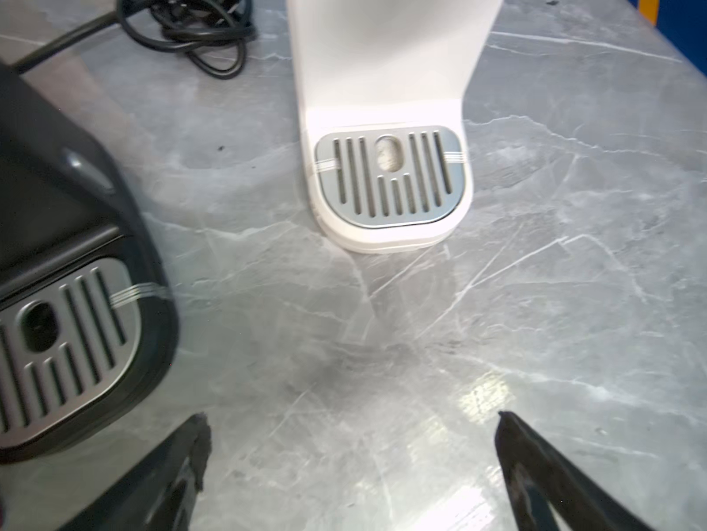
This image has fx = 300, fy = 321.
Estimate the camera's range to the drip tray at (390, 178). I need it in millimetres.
202 mm

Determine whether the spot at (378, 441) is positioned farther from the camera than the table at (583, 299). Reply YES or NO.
NO

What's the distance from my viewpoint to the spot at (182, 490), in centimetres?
8.3 cm

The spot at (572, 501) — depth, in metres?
0.064 m

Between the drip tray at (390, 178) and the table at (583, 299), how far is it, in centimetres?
15.9 cm

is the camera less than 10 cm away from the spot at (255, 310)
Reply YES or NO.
NO

